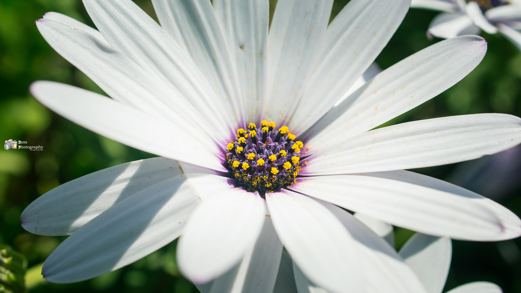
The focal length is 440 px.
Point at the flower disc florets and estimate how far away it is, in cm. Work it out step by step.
Position in the image: (264, 157)
Opposite edges: (226, 161), (300, 154)
Size in pixels = √((300 - 226)² + (161 - 154)²) = 74 px
Actual size ≈ 1.3 cm
Depth = focal length · actual size / size in pixels = 440 · 1.3 / 74 = 7.7 cm
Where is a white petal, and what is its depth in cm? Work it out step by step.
Position in the image: (405, 206)
Opposite edges: (298, 181), (502, 228)
Size in pixels = √((502 - 298)² + (228 - 181)²) = 209 px
Actual size ≈ 2.7 cm
Depth = focal length · actual size / size in pixels = 440 · 2.7 / 209 = 5.7 cm
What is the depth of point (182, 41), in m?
0.07
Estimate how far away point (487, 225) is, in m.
0.05
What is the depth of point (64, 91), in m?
0.05
